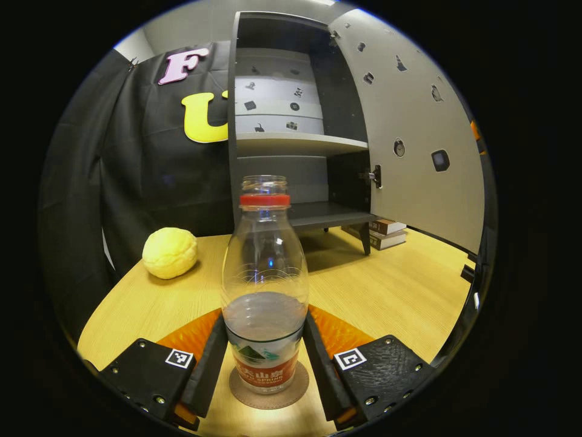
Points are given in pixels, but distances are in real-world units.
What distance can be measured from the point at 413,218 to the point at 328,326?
0.30 meters

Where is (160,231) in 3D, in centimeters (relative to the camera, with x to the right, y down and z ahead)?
(-32.4, 3.7, 40.4)

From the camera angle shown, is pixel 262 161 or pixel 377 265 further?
pixel 262 161

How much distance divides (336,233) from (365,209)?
0.24 m

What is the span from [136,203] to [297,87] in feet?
2.98

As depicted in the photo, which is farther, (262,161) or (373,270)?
(262,161)

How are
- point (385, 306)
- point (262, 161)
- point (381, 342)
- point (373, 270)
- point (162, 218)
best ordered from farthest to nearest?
point (162, 218)
point (262, 161)
point (373, 270)
point (385, 306)
point (381, 342)

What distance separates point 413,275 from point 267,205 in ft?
1.35

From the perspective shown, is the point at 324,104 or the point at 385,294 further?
the point at 324,104

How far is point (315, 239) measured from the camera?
63.9 centimetres

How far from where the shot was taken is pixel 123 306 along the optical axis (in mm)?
242

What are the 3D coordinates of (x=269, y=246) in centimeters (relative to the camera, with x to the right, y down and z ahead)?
(-1.2, 1.7, 10.4)

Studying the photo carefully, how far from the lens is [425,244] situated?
1.682ft

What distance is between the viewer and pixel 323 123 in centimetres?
63.8

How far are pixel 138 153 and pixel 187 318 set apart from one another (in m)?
0.85

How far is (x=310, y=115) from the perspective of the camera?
2.041ft

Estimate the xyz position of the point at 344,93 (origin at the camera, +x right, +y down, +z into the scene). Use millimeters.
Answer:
(182, -432, 461)

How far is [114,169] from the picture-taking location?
611 millimetres

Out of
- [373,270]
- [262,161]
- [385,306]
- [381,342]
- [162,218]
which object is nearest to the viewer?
[381,342]

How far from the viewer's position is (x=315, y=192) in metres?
0.67

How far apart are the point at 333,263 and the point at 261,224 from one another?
15.32 inches

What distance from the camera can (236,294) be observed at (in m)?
0.10

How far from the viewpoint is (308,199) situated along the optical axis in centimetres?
66.7
